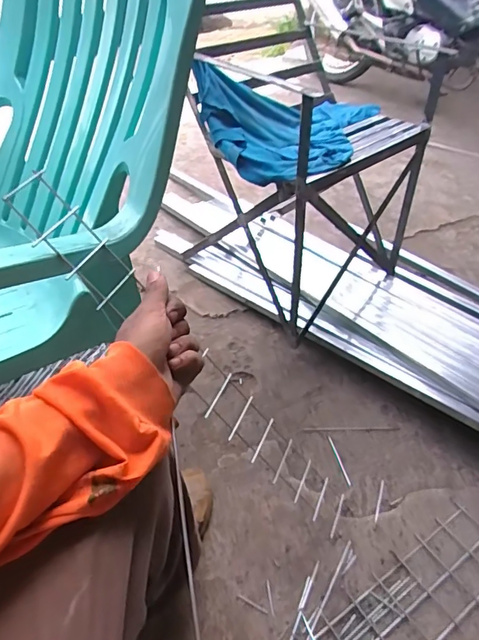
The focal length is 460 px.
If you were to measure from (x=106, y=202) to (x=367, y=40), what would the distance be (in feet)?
7.598

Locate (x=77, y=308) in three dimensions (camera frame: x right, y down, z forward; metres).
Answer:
(-0.256, -0.018, 0.722)

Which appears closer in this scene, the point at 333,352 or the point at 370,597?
the point at 370,597

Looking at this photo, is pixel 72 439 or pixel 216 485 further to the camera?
pixel 216 485

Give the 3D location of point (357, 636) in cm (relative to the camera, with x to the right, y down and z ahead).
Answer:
(18.2, 48.8, 70.2)

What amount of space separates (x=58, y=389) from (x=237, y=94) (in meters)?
0.848

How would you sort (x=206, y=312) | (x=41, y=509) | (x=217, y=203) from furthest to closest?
(x=217, y=203)
(x=206, y=312)
(x=41, y=509)

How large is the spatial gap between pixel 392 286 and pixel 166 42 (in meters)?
0.844

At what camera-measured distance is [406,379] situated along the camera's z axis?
39.50 inches

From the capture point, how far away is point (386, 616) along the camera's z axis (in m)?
0.720

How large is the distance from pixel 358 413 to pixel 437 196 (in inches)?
43.12

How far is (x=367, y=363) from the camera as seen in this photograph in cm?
105.7

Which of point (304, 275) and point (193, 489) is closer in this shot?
point (193, 489)

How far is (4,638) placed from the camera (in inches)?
11.23

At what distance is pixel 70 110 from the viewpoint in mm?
859

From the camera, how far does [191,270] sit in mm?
1327

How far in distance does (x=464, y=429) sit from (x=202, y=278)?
763 millimetres

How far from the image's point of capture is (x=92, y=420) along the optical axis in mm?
332

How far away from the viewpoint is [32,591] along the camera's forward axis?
299 mm

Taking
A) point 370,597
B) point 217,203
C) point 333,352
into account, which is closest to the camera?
point 370,597

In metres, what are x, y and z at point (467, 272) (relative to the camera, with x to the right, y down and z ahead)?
(0.696, -0.144, 1.394)

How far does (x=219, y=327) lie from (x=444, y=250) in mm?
802

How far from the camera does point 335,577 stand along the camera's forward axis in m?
0.764
